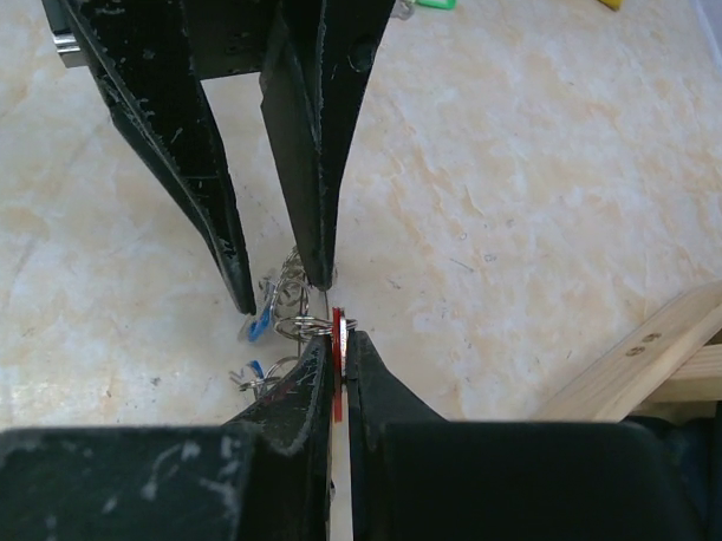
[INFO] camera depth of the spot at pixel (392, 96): 34.4 cm.
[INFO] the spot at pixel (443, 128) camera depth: 35.3 cm.
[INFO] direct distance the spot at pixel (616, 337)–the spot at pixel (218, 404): 29.6 cm.
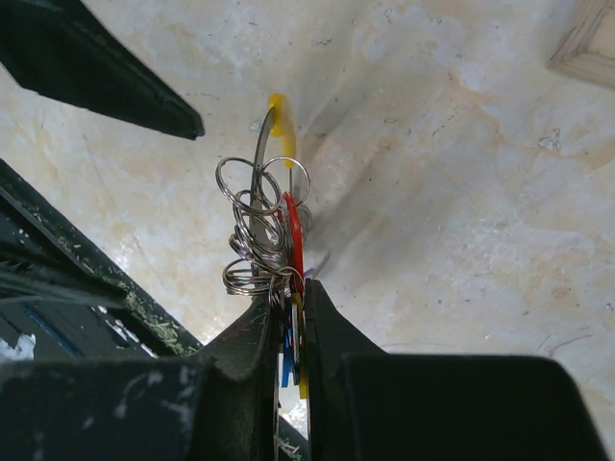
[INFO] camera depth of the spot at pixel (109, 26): 25.7 cm.
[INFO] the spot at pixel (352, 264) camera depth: 25.0 cm.
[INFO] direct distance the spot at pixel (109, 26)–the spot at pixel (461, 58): 23.2 cm.
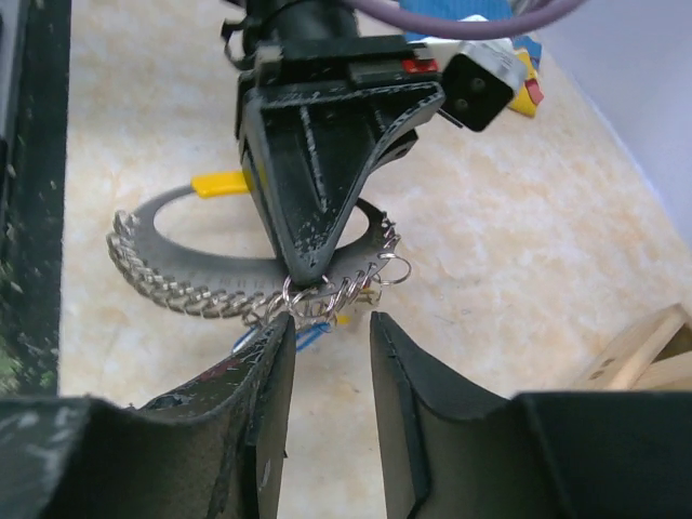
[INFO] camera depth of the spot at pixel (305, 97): 18.6 cm.
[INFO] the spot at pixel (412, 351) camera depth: 10.4 cm.
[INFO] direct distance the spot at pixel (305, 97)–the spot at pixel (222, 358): 18.6 cm.
